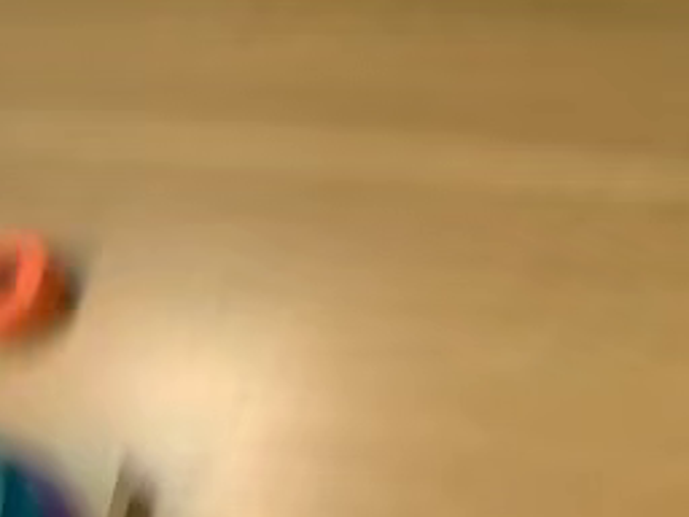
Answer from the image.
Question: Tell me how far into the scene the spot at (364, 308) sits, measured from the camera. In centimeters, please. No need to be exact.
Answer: roughly 42cm

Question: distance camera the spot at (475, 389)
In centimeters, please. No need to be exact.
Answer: roughly 39cm

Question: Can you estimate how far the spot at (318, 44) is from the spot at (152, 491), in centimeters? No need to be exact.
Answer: roughly 23cm

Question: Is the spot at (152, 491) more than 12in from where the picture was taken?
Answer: yes

